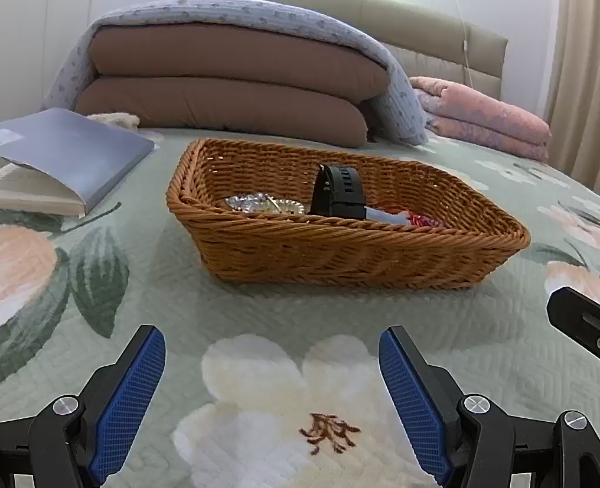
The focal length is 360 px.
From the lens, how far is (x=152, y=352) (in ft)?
0.333

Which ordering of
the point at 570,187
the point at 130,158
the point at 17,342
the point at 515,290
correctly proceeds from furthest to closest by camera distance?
the point at 570,187 → the point at 130,158 → the point at 515,290 → the point at 17,342

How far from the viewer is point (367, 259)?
24.9cm

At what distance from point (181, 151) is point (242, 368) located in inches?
16.93

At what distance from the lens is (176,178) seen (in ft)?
0.792

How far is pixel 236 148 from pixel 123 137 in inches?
8.98

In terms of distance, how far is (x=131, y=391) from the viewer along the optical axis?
8.3 cm

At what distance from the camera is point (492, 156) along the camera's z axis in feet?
3.595

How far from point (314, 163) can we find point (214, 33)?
1.437 feet

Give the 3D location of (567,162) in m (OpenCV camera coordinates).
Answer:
(1.632, -0.474, 1.729)

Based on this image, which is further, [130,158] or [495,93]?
[495,93]

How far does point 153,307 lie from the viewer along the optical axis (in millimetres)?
217

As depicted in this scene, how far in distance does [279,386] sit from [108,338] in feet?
0.329

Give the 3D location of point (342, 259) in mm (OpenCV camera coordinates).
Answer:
(29, 10, 245)

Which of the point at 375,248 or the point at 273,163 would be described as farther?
the point at 273,163

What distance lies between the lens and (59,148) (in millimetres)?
339

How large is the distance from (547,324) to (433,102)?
1.265 m

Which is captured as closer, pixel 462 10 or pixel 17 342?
pixel 17 342

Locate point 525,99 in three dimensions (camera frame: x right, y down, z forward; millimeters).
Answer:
(1521, -939, 1955)

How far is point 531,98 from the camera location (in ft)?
6.410

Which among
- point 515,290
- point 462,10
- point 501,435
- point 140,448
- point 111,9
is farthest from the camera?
point 462,10

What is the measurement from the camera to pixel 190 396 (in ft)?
0.539

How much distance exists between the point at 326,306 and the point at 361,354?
0.155 feet
